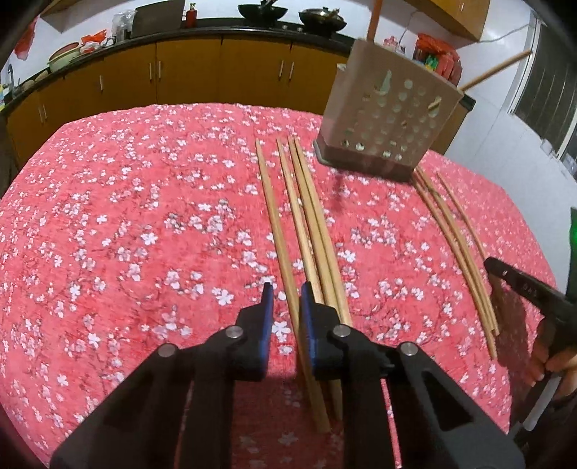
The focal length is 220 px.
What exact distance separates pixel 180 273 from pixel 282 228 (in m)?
0.082

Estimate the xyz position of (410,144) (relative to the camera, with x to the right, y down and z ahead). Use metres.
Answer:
(0.143, -0.106, 0.213)

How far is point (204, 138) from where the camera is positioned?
8.97 inches

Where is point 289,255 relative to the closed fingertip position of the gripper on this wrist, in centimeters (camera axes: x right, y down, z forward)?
(0.1, -2.1, 2.5)

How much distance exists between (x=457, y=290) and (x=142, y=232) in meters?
0.280

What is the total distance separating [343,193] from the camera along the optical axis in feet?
0.693

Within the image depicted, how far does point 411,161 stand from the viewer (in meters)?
0.235

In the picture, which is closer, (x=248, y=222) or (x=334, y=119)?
(x=248, y=222)

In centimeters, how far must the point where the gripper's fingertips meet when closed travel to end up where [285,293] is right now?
0.7

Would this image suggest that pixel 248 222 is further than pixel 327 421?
Yes

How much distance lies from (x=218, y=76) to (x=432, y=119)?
124.0cm

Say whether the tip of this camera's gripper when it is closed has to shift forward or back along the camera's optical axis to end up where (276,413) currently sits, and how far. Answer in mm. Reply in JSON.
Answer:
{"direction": "back", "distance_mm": 40}

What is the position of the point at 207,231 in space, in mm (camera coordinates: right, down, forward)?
(-58, -3, 153)

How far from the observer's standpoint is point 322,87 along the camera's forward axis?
1.125 meters

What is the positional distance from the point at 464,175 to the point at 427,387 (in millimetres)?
514

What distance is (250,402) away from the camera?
0.302 feet

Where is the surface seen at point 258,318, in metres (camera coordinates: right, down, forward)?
(-0.012, 0.034, 0.086)

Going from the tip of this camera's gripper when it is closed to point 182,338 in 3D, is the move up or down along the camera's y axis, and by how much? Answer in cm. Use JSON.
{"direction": "down", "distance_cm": 2.3}

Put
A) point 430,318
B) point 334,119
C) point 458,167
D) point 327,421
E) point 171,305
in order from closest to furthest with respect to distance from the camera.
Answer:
1. point 327,421
2. point 171,305
3. point 430,318
4. point 334,119
5. point 458,167

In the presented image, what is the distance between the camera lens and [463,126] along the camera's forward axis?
1305mm

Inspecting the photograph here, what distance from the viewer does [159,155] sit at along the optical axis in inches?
7.74

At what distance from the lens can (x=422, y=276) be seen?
0.544ft

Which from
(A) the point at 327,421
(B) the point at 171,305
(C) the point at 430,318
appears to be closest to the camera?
(A) the point at 327,421

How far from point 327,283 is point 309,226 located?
0.049 m

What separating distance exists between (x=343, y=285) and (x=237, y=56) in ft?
4.263

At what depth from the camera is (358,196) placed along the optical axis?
0.212 m
